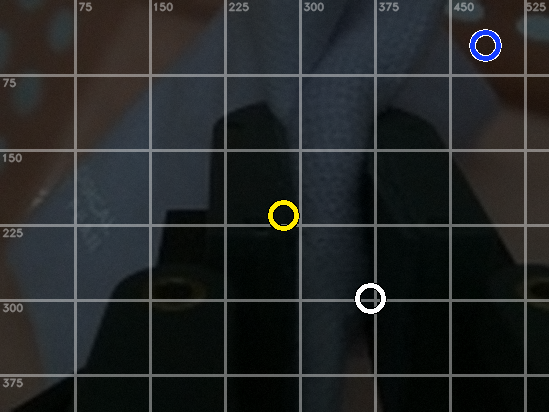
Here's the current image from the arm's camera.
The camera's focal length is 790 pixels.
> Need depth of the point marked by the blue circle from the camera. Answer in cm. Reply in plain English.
The camera is separated from the point marked by the blue circle by 15.6cm.
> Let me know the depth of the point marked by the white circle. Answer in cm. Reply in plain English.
The point marked by the white circle has a depth from the camera of 8.9cm.
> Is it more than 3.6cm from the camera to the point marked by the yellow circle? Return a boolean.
True
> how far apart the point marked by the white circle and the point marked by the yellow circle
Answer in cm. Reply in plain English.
The actual distance between the point marked by the white circle and the point marked by the yellow circle is close to 1.8cm.
